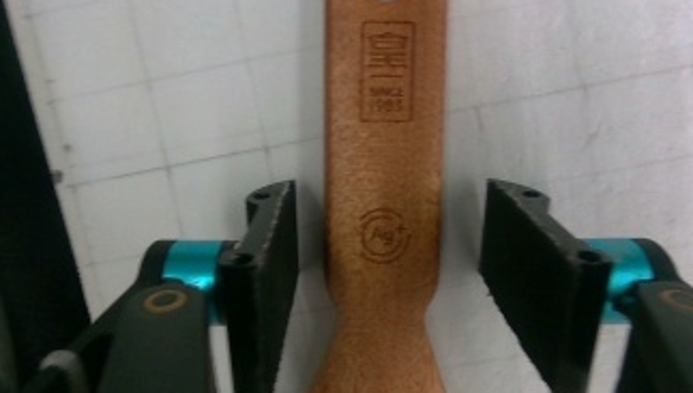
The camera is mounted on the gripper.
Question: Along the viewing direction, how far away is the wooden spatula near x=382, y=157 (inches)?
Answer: 3.8

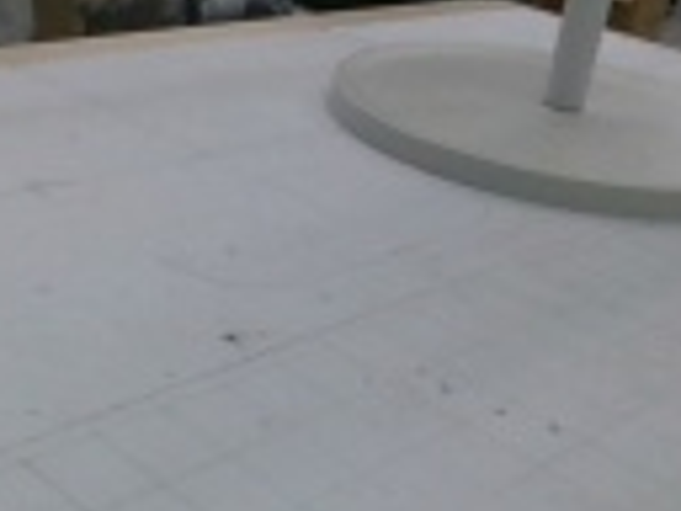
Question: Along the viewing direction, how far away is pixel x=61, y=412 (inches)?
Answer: 10.7

